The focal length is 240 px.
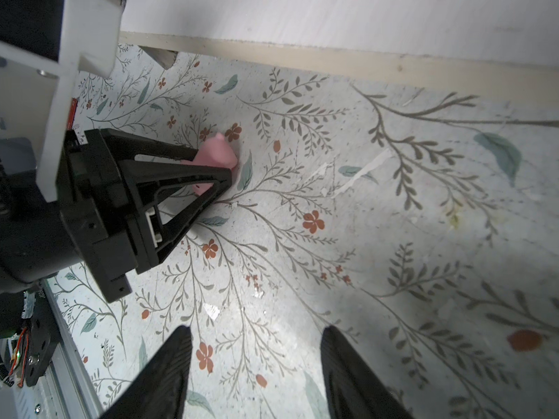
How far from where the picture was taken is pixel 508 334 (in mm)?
111

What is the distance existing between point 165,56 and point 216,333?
0.911 feet

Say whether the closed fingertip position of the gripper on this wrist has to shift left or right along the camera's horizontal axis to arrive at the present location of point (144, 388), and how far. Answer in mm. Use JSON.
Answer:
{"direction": "left", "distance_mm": 26}

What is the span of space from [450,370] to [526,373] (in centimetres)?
2.5

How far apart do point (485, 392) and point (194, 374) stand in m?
0.17

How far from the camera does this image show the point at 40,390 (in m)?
0.26

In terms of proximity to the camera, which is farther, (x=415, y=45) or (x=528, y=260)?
(x=528, y=260)

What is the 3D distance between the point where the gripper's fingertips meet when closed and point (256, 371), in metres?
0.08

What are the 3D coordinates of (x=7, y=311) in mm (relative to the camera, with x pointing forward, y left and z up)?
(270, 351, -124)

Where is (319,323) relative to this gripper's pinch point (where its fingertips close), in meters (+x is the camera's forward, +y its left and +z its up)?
(0.048, -0.034, -0.015)

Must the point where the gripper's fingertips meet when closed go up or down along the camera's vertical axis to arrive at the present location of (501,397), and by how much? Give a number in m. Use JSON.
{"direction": "down", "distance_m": 0.024}

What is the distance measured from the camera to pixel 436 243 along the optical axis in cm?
12.7

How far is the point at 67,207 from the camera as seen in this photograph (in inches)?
3.82

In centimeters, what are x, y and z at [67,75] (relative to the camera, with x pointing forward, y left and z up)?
(9.0, 9.0, 5.4)

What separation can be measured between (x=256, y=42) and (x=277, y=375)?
0.589 feet

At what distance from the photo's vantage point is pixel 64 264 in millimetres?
124

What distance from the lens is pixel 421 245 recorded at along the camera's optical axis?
130 mm

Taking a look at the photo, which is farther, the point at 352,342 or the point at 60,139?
the point at 352,342

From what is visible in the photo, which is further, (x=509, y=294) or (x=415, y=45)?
(x=509, y=294)

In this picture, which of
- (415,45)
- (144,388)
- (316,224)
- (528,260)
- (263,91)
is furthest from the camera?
(263,91)

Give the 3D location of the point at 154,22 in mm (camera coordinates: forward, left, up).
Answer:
(173, 99, 138)

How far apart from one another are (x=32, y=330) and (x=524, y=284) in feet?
1.56

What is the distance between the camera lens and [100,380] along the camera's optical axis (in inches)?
8.57

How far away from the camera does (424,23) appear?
84 millimetres

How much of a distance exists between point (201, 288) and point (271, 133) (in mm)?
129

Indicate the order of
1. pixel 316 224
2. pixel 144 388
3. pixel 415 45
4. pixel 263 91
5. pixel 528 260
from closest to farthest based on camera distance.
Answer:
pixel 144 388 → pixel 415 45 → pixel 528 260 → pixel 316 224 → pixel 263 91

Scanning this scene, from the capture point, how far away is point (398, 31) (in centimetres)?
8.8
